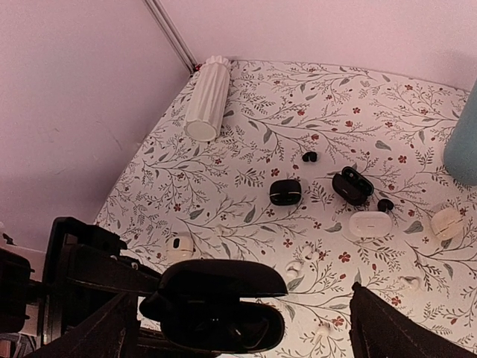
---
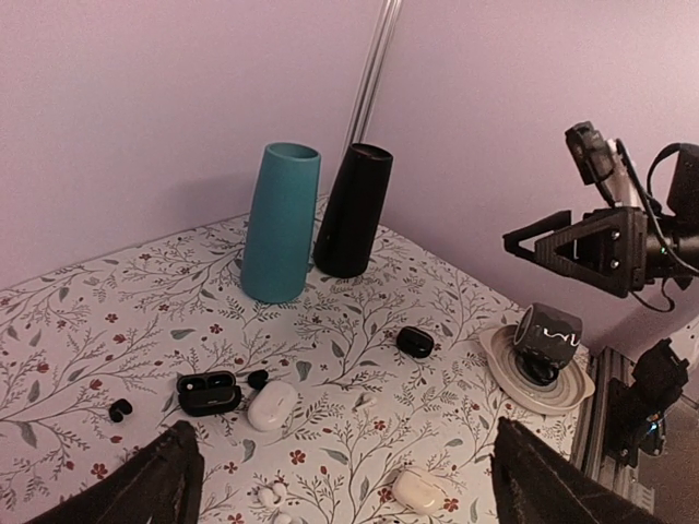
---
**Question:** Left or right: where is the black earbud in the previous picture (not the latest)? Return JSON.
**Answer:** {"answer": "right"}

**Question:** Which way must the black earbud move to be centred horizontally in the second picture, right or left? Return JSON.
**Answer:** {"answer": "right"}

